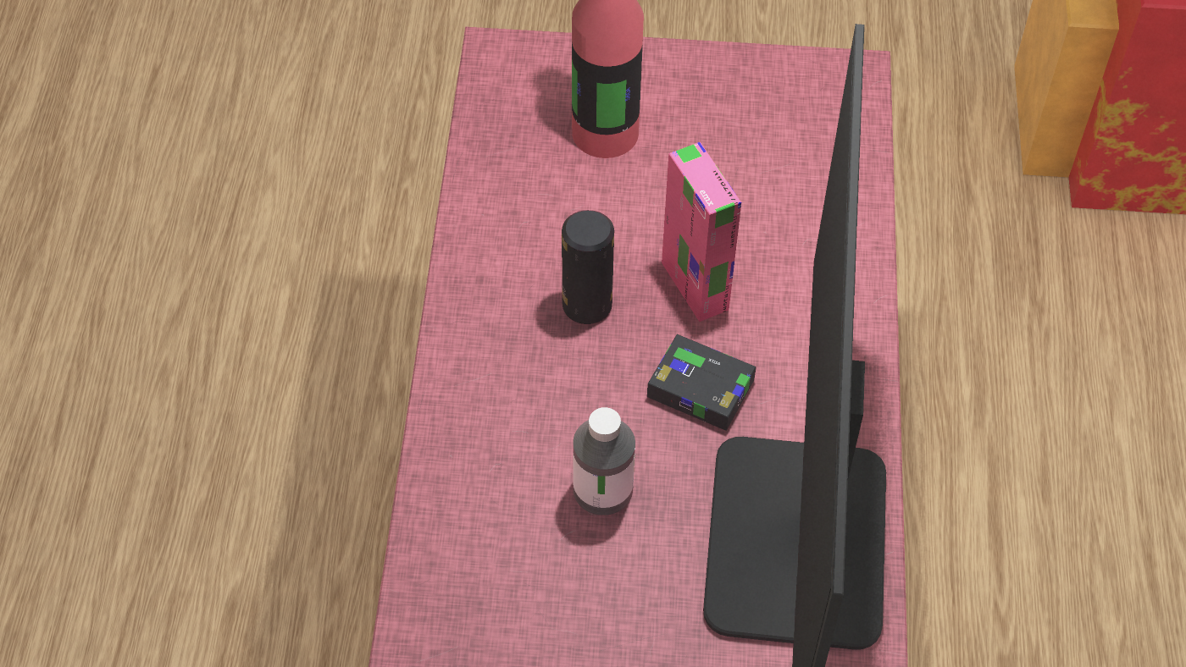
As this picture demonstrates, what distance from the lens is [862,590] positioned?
1.786 metres

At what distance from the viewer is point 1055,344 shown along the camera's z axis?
310.6 cm

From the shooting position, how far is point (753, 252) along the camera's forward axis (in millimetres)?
2030

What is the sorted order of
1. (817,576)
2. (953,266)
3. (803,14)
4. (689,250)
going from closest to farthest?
1. (817,576)
2. (689,250)
3. (953,266)
4. (803,14)

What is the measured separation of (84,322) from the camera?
311.4cm

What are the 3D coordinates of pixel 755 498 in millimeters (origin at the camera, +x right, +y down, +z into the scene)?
(160, 163, 1842)

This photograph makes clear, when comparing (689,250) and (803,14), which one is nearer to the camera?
(689,250)

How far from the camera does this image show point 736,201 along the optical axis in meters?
1.835

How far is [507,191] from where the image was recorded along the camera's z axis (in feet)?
6.810

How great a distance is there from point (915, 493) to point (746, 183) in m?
1.010

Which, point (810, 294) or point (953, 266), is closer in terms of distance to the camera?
point (810, 294)

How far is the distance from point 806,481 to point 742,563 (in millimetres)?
143

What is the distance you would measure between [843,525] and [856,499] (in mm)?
505

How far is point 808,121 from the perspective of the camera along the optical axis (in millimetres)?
2139

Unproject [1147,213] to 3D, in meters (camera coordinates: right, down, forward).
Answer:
(0.970, -0.210, 3.268)

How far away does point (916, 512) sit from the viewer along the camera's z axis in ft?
9.582

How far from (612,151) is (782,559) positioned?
1.767ft
